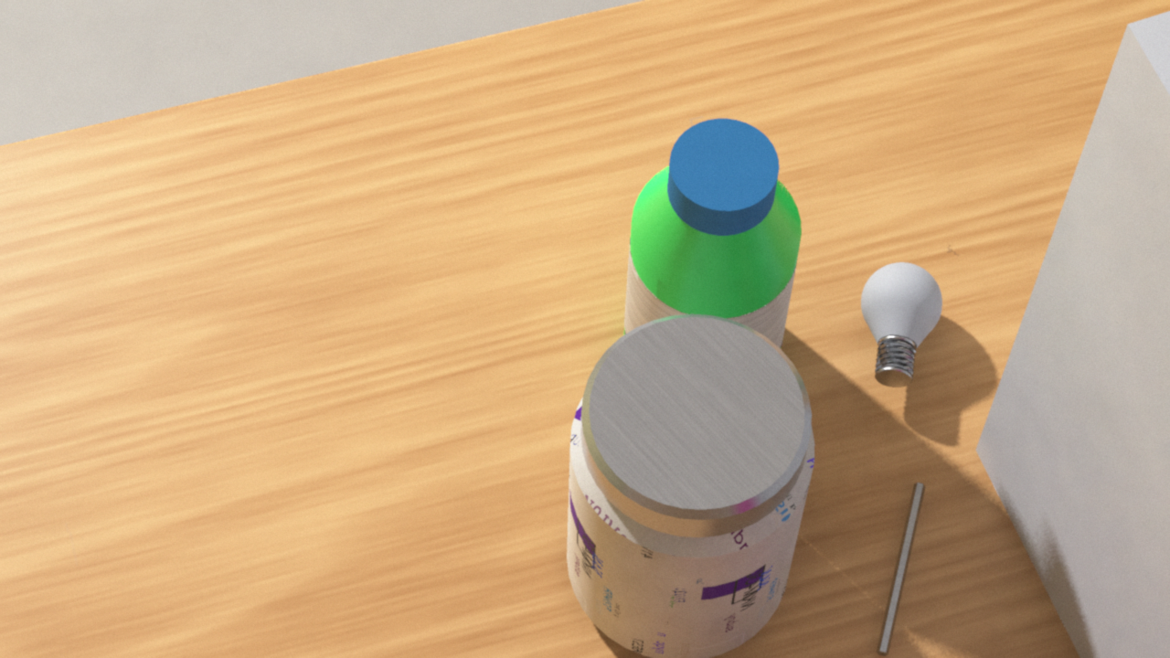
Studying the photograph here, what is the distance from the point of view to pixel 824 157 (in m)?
0.806

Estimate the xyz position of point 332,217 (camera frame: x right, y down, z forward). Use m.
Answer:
(-0.081, -0.035, 0.791)

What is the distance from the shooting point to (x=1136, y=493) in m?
0.643

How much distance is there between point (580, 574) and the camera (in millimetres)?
704

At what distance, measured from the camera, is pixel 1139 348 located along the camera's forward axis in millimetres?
613

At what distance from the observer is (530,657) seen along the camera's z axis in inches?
28.37

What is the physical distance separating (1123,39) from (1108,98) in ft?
0.070

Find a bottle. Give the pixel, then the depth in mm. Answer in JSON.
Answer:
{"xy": [715, 233], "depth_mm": 680}

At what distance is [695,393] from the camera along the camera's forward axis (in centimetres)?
65.0

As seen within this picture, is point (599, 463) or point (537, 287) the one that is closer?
point (599, 463)

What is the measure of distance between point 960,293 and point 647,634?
16.2 centimetres

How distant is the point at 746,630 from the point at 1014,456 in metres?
0.094

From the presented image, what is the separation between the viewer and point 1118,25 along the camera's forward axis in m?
0.833

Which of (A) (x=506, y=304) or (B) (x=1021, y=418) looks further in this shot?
(A) (x=506, y=304)

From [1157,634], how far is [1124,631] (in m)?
0.023

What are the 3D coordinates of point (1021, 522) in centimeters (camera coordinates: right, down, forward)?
(12.9, 5.7, 73.5)

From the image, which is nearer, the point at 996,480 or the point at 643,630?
the point at 643,630

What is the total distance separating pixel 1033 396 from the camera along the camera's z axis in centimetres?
69.3
